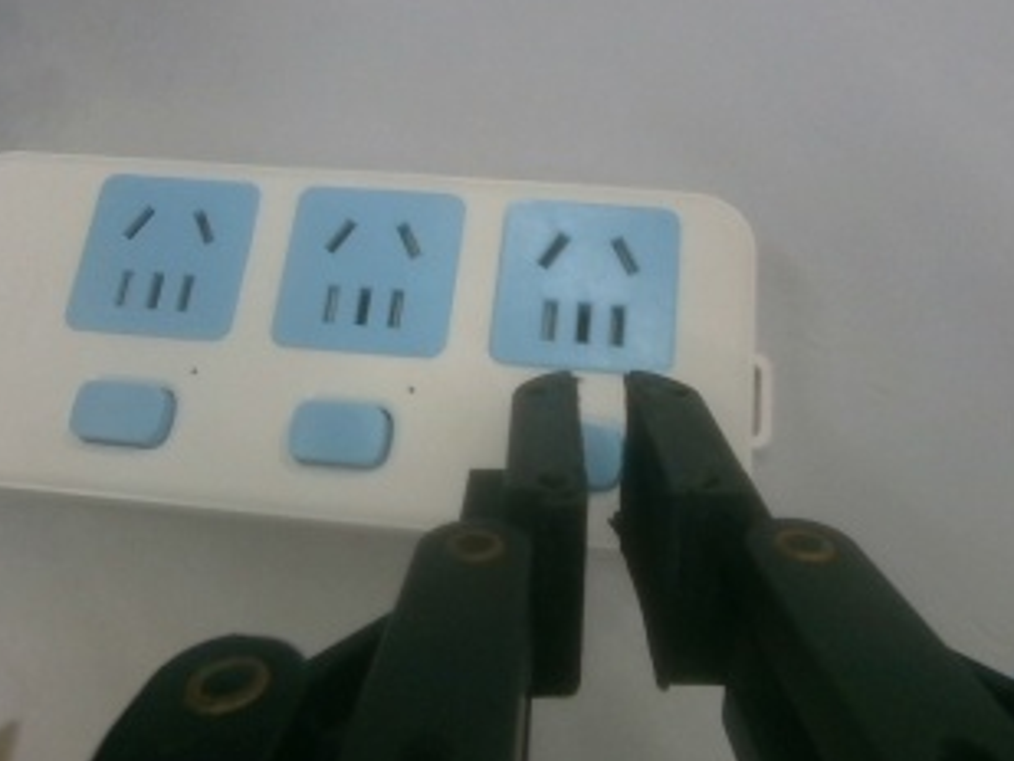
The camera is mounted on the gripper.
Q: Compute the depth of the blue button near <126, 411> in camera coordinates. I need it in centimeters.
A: 13.1 centimeters
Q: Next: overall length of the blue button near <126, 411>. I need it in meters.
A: 0.019 meters
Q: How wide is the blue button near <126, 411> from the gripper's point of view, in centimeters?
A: 1.2 centimeters
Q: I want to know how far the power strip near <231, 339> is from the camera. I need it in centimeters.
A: 13.5 centimeters
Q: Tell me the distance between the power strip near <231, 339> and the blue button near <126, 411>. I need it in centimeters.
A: 2.3 centimeters
